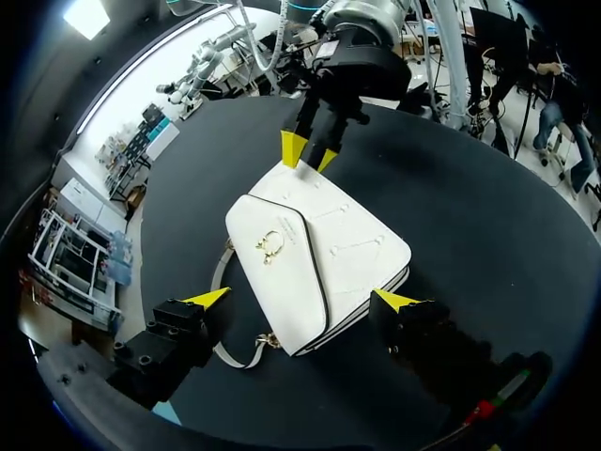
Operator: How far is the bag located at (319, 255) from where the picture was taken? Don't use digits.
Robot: Seventeen centimetres.
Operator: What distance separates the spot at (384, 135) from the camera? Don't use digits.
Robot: Twenty-nine centimetres.
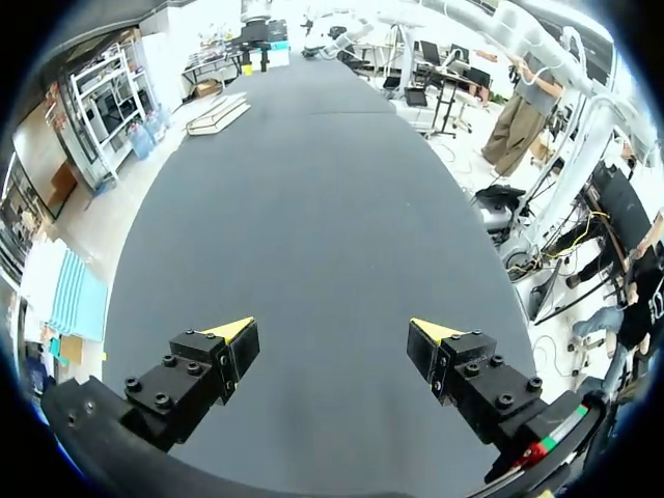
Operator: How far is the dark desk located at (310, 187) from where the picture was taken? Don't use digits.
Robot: Thirty-seven centimetres.
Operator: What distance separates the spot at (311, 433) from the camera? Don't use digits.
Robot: Seventeen centimetres.
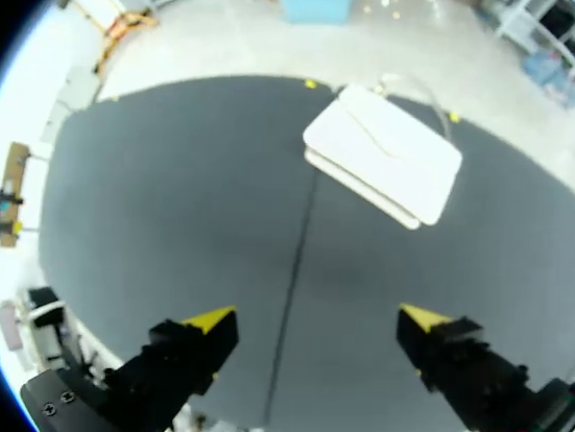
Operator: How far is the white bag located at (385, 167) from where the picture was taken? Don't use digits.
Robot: Twenty-four centimetres.
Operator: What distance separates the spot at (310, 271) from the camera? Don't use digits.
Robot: Thirty centimetres.
